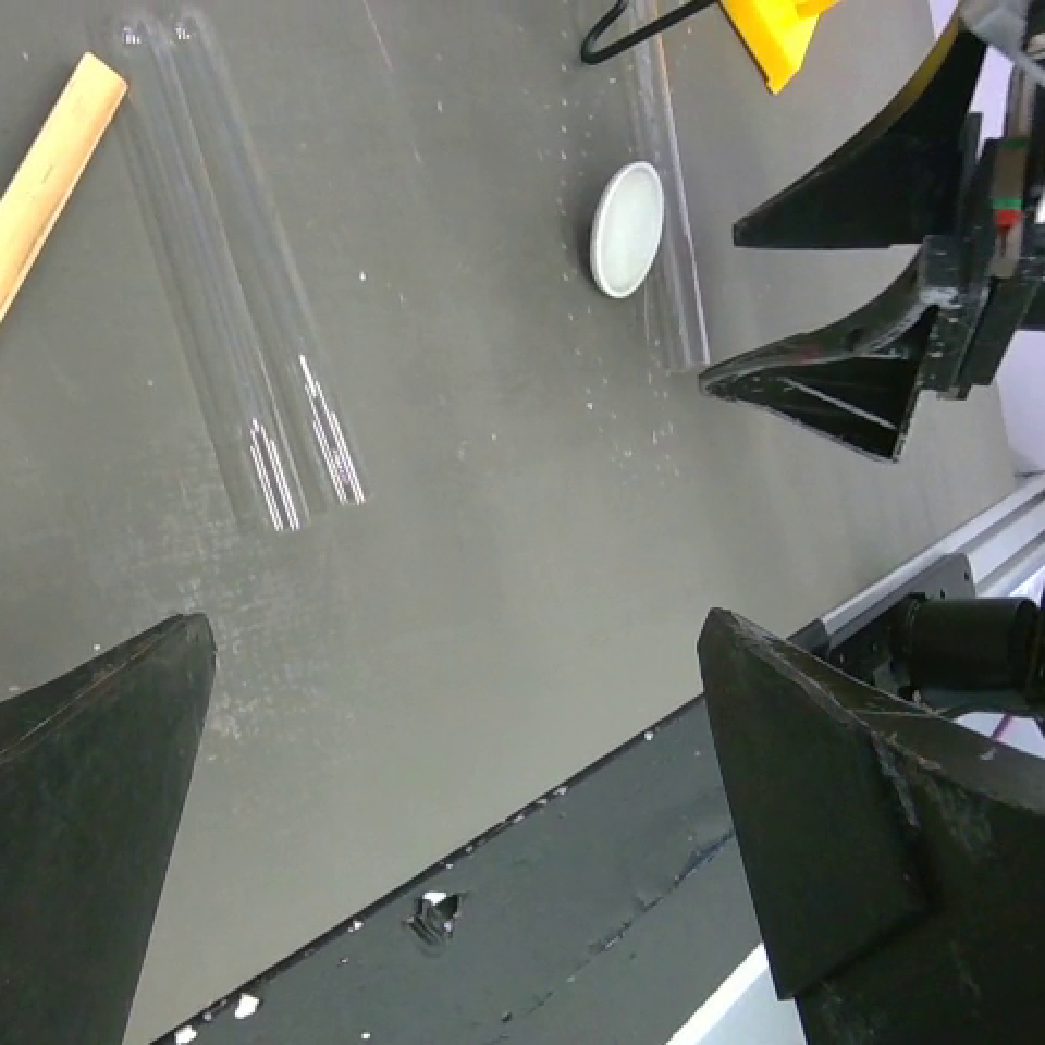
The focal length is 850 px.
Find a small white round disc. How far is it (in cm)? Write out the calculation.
Location: (625, 234)
Opposite edges: (619, 297), (634, 163)
Size in pixels = √((634 - 619)² + (297 - 163)²) = 135 px
Real size ≈ 5.2 cm
Depth = focal length · real size / size in pixels = 850 · 5.2 / 135 = 32.7 cm
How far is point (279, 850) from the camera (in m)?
0.24
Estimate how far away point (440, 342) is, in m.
0.30
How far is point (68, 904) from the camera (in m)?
0.10
